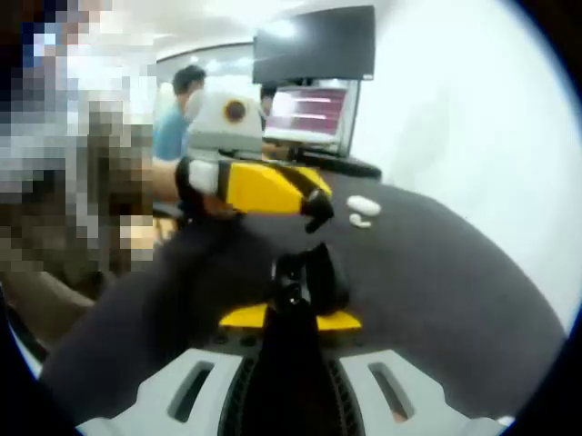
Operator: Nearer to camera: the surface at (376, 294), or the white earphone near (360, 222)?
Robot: The surface at (376, 294).
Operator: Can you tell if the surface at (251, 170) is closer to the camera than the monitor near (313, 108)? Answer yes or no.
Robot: yes
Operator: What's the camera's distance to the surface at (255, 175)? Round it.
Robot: Roughly 10 centimeters from the viewpoint.
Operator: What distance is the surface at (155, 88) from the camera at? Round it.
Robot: Its depth is about 180 centimeters.
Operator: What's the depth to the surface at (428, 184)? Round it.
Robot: I'd say 72 centimeters.
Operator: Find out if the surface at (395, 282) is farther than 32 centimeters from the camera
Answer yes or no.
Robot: no
